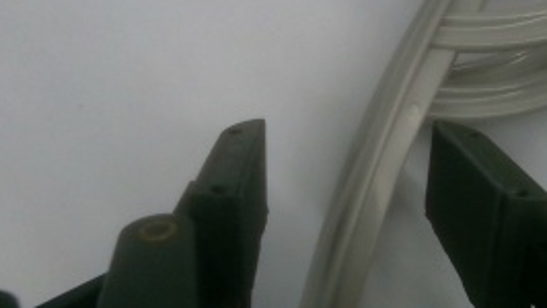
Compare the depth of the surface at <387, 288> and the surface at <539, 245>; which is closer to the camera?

The surface at <539, 245> sits closer.

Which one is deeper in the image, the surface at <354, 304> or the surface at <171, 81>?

The surface at <171, 81> is further.

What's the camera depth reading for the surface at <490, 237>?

It's 7.1 centimetres away.

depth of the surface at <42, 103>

Looks like 14.8 centimetres.

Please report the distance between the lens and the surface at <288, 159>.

I'd say 13.4 centimetres.

